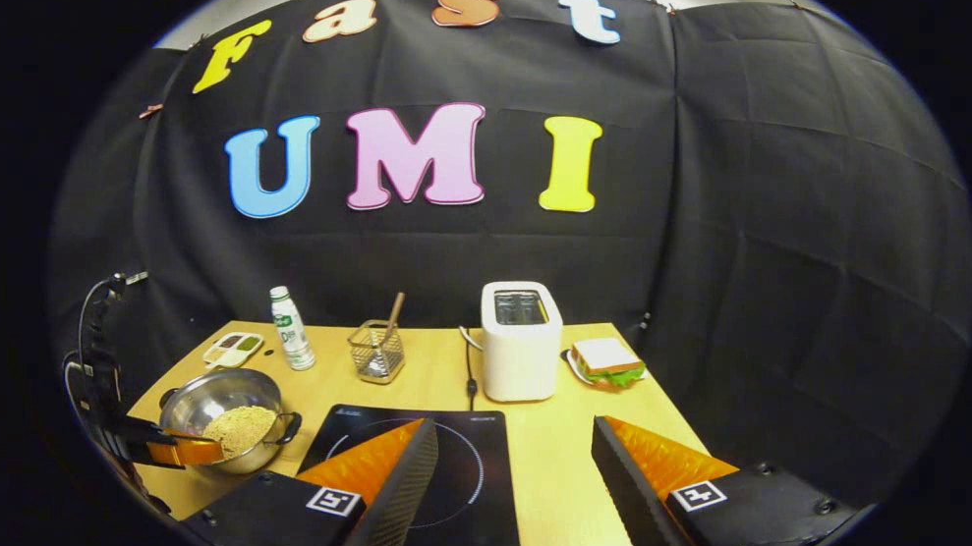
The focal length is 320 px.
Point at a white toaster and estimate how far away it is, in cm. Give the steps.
Pixel: (512, 329)
Edges: (483, 342), (560, 339)
Size in pixels = √((560 - 483)² + (342 - 339)²) = 77 px
Physical size ≈ 12.2 cm
Depth = focal length × physical size / size in pixels = 320 × 12.2 / 77 = 50.7 cm
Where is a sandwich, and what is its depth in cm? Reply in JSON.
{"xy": [608, 366], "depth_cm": 55.1}
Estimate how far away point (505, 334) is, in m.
0.479
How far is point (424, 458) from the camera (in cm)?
11.6
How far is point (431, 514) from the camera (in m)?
0.251
